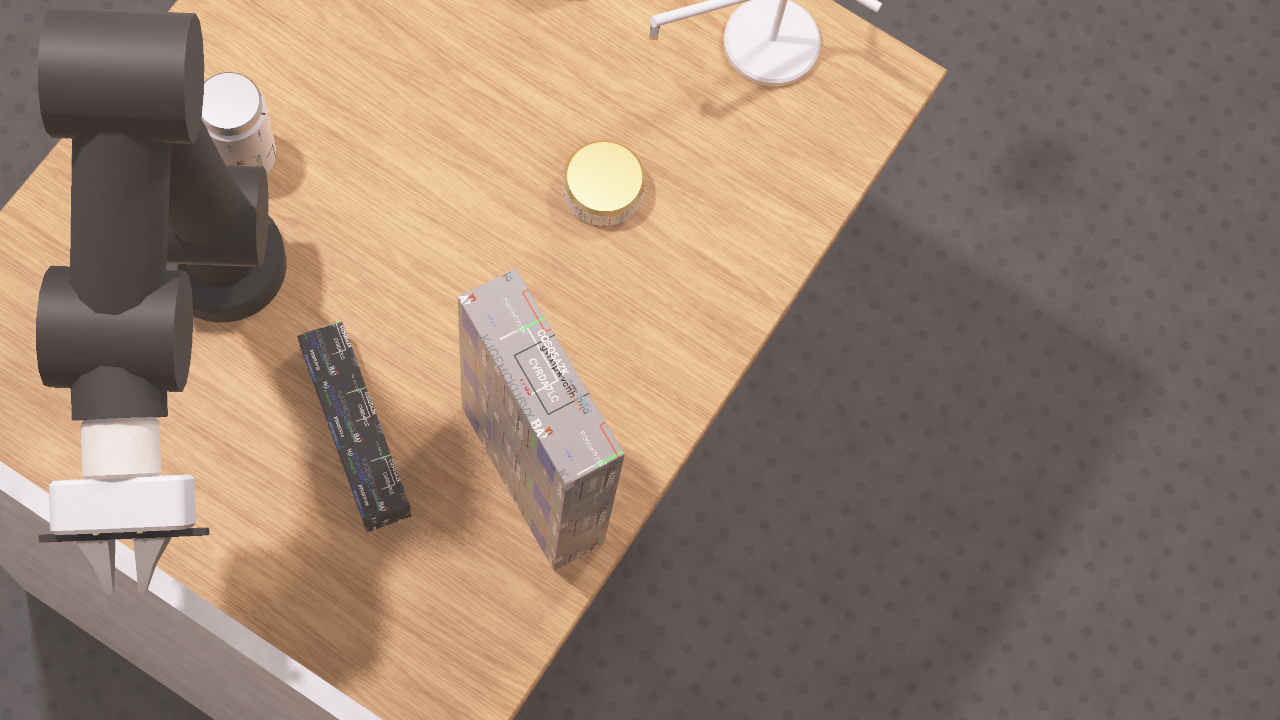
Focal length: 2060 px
**Question:** Would you say the box at 536,419 is behind the can at 603,183, depth-wise, from the camera's view?
**Answer:** no

**Question:** Would you say the spot at 828,523 is behind the spot at 276,227, depth-wise, from the camera's view?
**Answer:** yes

**Question:** Would you say the spot at 1023,470 is behind the jar at 238,121, depth-wise, from the camera's view?
**Answer:** yes

**Question:** Would you say the spot at 168,266 is behind the spot at 189,27, depth-wise, from the camera's view?
**Answer:** yes

**Question:** How far is the can at 603,183 away from the jar at 238,121 (meters)?
**Answer:** 0.37 m

**Question:** How far back from the lens is the spot at 202,465 (meters)?
**Answer:** 2.01 m

**Question:** What is the distance between the camera and the spot at 342,409 (meters)?
**Answer:** 2.00 m

